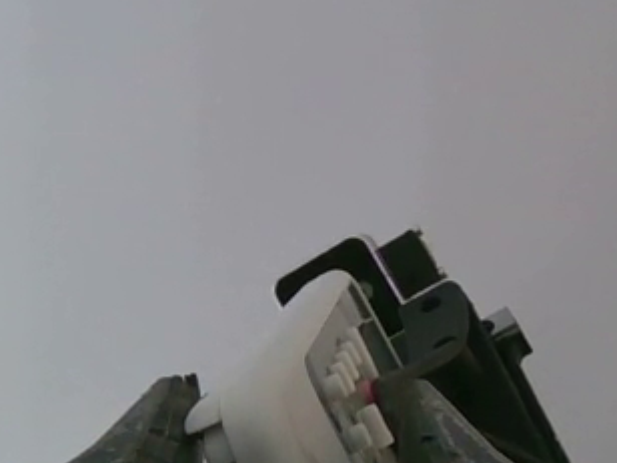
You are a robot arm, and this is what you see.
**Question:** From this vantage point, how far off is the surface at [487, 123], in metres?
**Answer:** 0.671 metres

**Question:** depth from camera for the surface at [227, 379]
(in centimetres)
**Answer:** 13.0 centimetres

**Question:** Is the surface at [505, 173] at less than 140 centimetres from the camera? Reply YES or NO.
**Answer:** YES

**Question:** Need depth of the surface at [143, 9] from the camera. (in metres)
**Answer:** 0.671 metres

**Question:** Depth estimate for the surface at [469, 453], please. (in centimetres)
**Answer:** 10.4 centimetres

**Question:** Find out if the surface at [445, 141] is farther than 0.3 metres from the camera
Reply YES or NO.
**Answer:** YES

